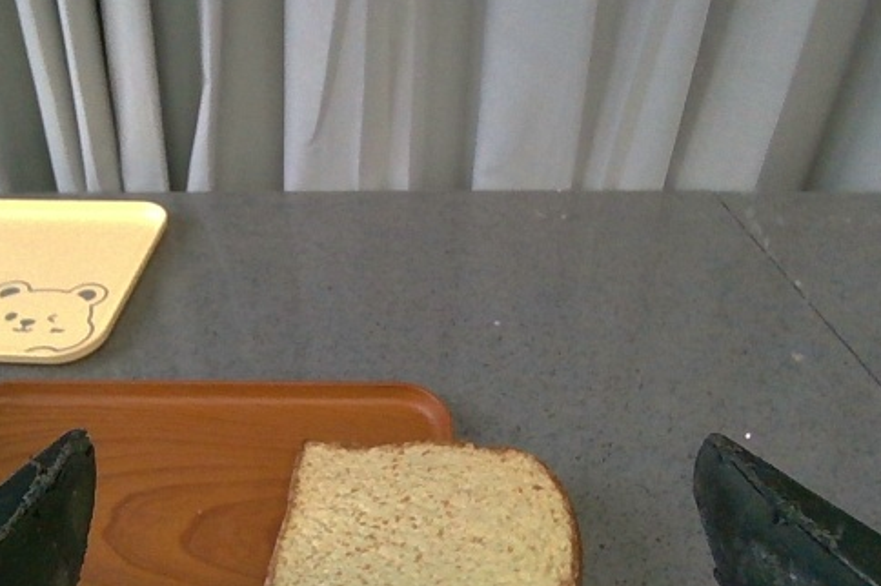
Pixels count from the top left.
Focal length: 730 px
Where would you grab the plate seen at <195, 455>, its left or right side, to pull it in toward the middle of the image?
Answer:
right
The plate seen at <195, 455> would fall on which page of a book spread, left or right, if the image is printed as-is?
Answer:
left
